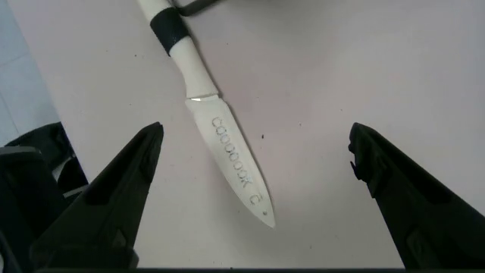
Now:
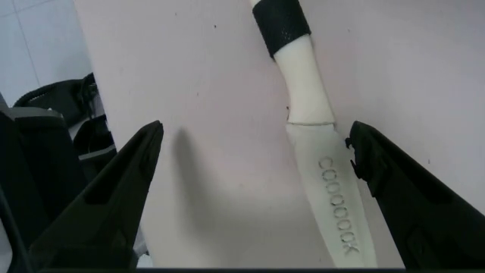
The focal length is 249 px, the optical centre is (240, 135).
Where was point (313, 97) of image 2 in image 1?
[199, 77]
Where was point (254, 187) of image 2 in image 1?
[172, 149]
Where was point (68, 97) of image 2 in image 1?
[48, 140]
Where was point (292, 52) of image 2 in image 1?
[179, 50]
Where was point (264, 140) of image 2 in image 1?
[172, 114]
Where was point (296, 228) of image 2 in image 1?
[207, 175]
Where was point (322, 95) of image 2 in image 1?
[205, 75]
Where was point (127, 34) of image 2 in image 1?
[68, 56]
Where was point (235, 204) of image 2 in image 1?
[160, 165]
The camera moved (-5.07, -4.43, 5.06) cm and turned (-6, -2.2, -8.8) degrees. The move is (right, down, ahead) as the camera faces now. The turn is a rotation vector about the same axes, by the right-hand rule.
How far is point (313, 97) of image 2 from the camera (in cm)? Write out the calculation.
Same point in image 1: (199, 77)
Lens distortion: small
Without the rotation = (199, 77) rotated by (6, 2.2, 8.8) degrees = (219, 44)
Shift in x = 219 - 313 = -94 px
Pixels from centre = 219 - 240 = -21 px
Depth = (focal length * move right - pixels from centre * move ahead) / shift = (249 * (-5.07) - (-21) * 5.06) / (-94) = (-1262.43 - (-106.26)) / (-94) = -1156.17 / (-94) = 12.3 cm
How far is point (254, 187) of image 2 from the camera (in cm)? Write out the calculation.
Same point in image 1: (172, 149)
Lens distortion: small
Without the rotation = (172, 149) rotated by (6, 2.2, 8.8) degrees = (183, 113)
Shift in y = 113 - 187 = -74 px
Pixels from centre = 113 - 135 = -22 px
Depth = (focal length * move down - pixels from centre * move ahead) / shift = (249 * (-4.43) - (-22) * 5.06) / (-74) = (-1103.07 - (-111.32)) / (-74) = -991.75 / (-74) = 13.4 cm
